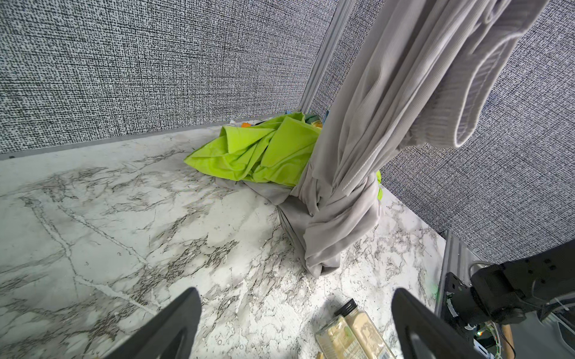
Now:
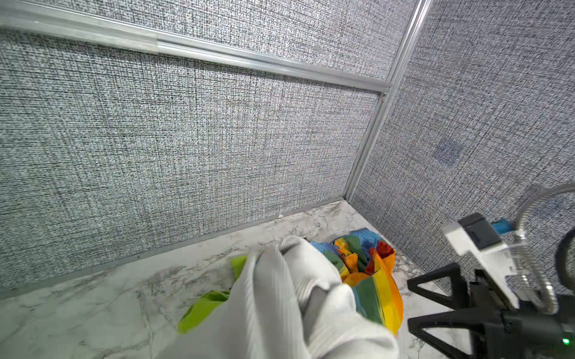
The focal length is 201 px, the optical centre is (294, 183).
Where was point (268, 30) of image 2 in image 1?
out of view
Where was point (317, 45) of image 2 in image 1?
out of view
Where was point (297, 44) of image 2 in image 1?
out of view
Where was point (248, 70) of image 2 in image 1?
out of view
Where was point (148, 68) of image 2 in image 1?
out of view
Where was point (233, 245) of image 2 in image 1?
[175, 147]
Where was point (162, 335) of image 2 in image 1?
[84, 247]
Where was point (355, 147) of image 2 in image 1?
[315, 49]
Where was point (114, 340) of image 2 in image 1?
out of view
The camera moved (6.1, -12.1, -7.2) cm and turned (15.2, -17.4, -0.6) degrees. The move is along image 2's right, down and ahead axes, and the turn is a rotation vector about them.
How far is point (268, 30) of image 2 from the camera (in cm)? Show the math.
Same point in image 1: out of view, so can't triangulate
Depth by eye ≈ 45.3 cm
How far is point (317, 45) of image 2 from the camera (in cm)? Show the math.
Same point in image 1: out of view, so can't triangulate
Depth by eye ≈ 53.2 cm
